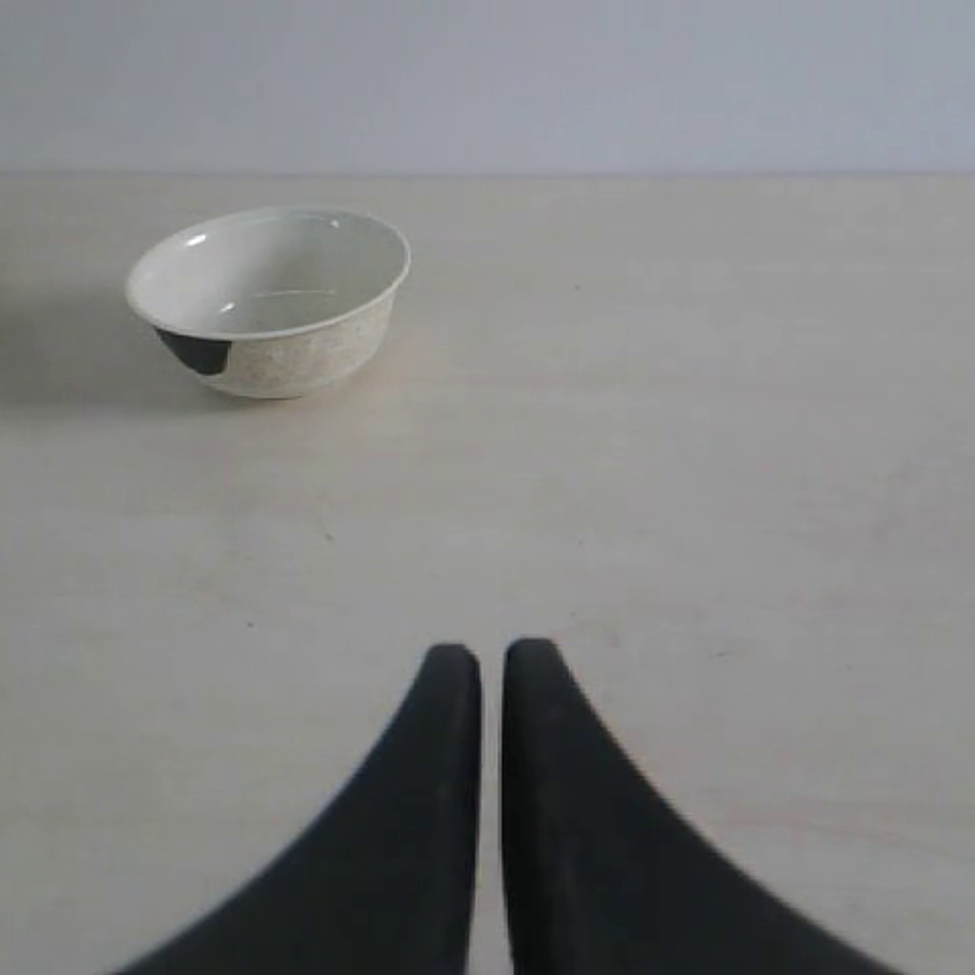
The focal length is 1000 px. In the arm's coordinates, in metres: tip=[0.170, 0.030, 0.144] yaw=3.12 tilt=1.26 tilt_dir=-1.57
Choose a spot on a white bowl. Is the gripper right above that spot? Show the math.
White bowl: pixel (269, 299)
Where the gripper would land: below the image
Offset right in the image ≈ -0.119 m
Offset up in the image ≈ 0.367 m
Image right, in the arm's axes = (cos(yaw), sin(yaw)) = (cos(3.12), sin(3.12)) = (-1.000, 0.022)
Image up, in the arm's axes = (-sin(yaw), cos(yaw)) = (-0.022, -1.000)
Move = offset right × image right + offset up × image up = -0.119 × (-1.000, 0.022) + 0.367 × (-0.022, -1.000) = (0.111, -0.370) m
New position = tip + move = (0.170, 0.030) + (0.111, -0.370) = (0.281, -0.340) m
Distance to move = √(0.111² + (-0.370)²) = 0.386 m
Lined up (within 0.02 m)? 0.386 ≥ 0.02, so no
